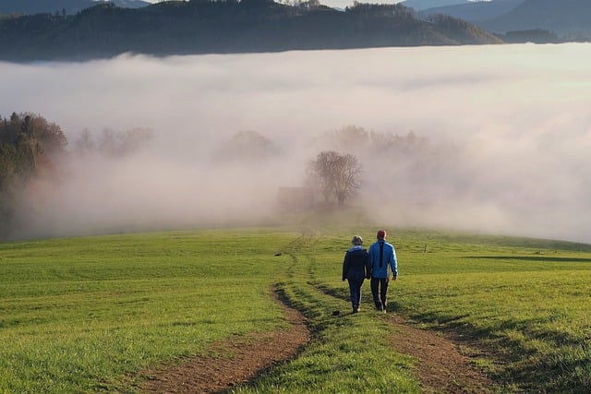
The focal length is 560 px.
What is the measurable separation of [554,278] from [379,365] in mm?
26538

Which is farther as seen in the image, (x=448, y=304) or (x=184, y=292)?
(x=184, y=292)

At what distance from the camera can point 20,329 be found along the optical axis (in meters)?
29.0

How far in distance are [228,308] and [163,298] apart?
8.55 m

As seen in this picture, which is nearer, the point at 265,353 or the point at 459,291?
the point at 265,353

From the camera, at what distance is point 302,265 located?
58969 millimetres

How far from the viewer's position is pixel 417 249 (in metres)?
77.6

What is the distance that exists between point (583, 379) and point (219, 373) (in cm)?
1008

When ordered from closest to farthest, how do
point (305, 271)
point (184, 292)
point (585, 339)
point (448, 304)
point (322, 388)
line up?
point (322, 388)
point (585, 339)
point (448, 304)
point (184, 292)
point (305, 271)

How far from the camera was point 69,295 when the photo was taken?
42.8m

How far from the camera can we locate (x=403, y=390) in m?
13.0

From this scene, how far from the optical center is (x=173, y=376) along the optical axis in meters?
16.3

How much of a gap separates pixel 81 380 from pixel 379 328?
11.5m

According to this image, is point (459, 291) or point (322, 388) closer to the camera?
point (322, 388)

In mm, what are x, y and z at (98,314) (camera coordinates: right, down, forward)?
(-11906, 7082, 33531)

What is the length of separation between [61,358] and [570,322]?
54.7 ft

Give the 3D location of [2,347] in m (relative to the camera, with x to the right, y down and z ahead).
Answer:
(-10.44, 5.36, 19.77)

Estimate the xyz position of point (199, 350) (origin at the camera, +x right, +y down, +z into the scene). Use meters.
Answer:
(-3.39, 5.44, 19.70)

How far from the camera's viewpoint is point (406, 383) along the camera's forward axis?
534 inches

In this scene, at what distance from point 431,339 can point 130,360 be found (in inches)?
429

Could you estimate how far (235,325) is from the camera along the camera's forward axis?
83.5 feet

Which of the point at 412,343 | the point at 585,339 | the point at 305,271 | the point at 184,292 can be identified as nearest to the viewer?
the point at 585,339

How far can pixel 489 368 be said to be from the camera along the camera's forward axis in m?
15.9
